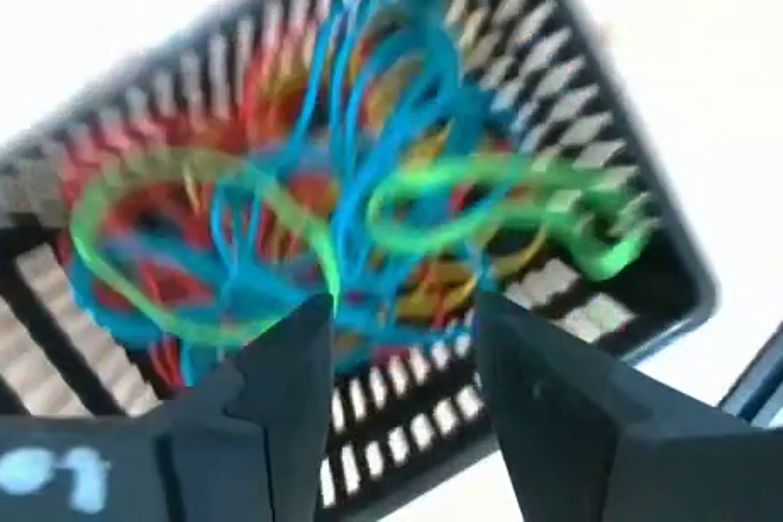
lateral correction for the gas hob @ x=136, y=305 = No gas hob in view
bin (x, y) = x=322, y=233
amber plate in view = N
